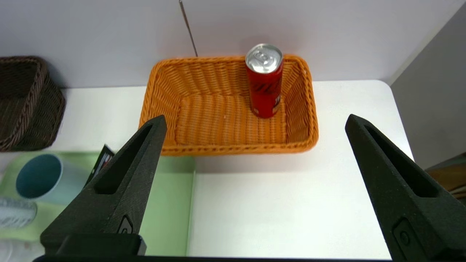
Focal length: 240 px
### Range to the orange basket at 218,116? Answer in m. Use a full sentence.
Looking through the camera, the orange basket at 218,116 is about 0.488 m away.

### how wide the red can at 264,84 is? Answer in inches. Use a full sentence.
Width-wise, the red can at 264,84 comes in at 2.1 in.

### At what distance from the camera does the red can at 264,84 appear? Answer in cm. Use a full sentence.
Measured from the camera, the red can at 264,84 is 36.2 cm away.

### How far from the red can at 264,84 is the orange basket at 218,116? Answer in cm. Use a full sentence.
Measured in 3D, the distance from the orange basket at 218,116 to the red can at 264,84 is 15.5 cm.

